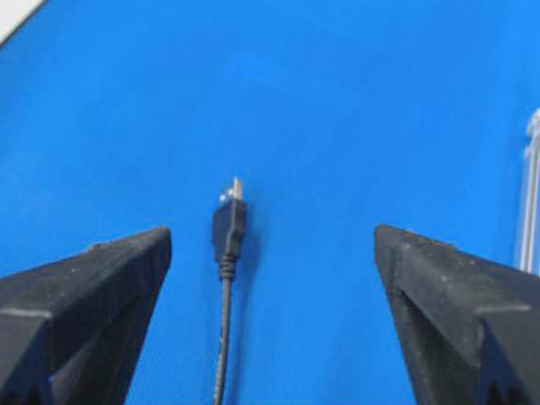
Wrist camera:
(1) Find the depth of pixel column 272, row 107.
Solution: Somewhere near 12.4 in.
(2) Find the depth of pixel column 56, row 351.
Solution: Somewhere near 3.7 in.
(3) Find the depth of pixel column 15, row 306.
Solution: Somewhere near 3.8 in.
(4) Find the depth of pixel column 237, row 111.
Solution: Somewhere near 12.2 in.
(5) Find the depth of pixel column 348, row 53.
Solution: Somewhere near 13.6 in.
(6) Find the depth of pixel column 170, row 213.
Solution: Somewhere near 10.7 in.
